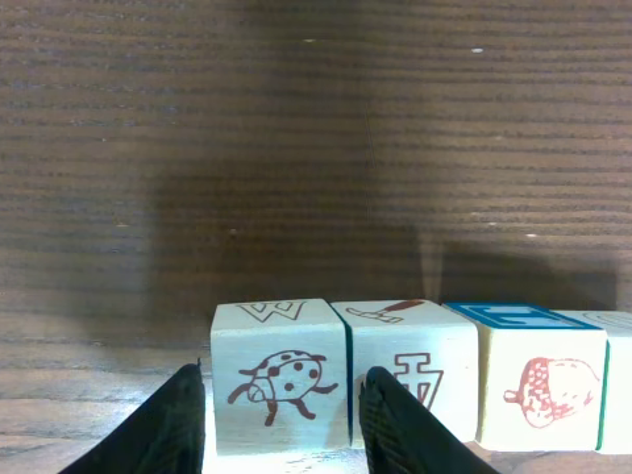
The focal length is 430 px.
Input: If you number the objects in this photo along a horizontal line so that the bird block near (414, 340) gets a smaller number than the cream block near (275, 337), do you start counting from the left or right?
(a) left
(b) right
Output: (b) right
Input: To move the cream block near (275, 337) onto the spot of the bird block near (414, 340) by the shortest path, which way does it go in the image, right or left?
(a) left
(b) right
Output: (b) right
